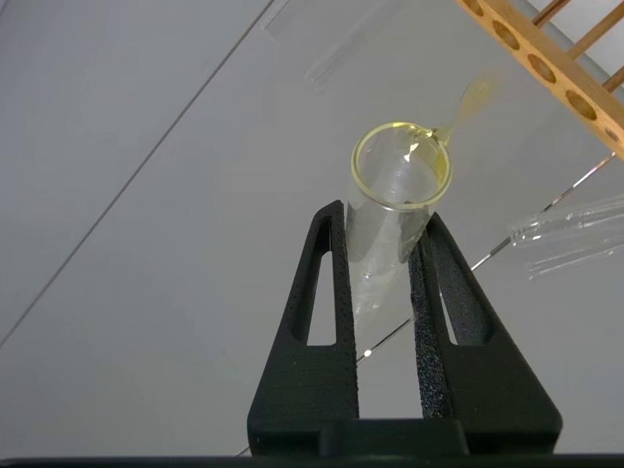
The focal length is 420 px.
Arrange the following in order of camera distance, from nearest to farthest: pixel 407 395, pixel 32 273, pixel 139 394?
pixel 407 395 < pixel 139 394 < pixel 32 273

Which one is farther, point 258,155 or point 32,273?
point 32,273

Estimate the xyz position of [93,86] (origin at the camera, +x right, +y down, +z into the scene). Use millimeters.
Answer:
(-318, -217, 633)

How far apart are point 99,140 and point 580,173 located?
2.069 ft

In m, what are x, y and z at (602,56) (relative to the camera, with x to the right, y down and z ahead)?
(0.265, -0.163, 0.360)

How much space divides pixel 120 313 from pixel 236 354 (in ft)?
0.674

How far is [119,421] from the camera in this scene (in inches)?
26.64

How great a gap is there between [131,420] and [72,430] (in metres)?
0.136

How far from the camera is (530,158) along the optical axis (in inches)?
16.28

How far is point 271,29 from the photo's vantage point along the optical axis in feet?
1.699

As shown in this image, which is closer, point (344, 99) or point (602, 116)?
point (602, 116)

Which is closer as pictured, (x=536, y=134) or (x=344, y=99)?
(x=536, y=134)

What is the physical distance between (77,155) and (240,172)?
0.942ft

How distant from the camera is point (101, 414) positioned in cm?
69.1

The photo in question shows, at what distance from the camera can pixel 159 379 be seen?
2.081 ft

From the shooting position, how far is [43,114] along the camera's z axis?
681 mm

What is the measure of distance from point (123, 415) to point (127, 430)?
26mm

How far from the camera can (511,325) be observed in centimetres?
43.5

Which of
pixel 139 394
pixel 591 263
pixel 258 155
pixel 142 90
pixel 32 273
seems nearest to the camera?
pixel 591 263

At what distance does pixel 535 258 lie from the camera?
0.419 metres

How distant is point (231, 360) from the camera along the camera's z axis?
58.1 centimetres

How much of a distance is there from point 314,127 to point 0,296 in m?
0.640

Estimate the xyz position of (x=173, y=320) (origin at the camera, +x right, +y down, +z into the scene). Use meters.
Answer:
(-0.195, 0.124, 0.613)
